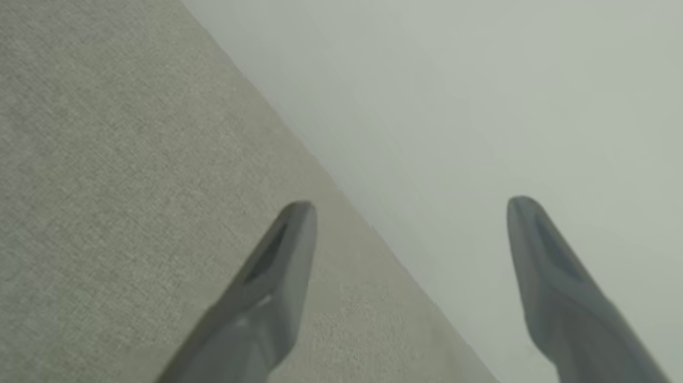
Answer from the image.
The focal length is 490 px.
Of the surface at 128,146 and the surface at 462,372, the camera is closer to the surface at 128,146.
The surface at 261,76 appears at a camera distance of 0.639 m.
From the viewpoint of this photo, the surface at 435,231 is 0.755 m away.
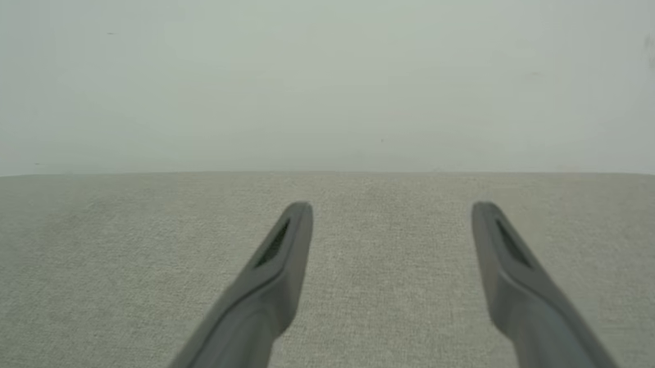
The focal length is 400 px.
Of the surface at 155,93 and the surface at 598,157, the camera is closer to the surface at 598,157.
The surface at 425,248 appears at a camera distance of 0.335 m.
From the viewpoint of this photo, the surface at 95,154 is 0.809 m away.
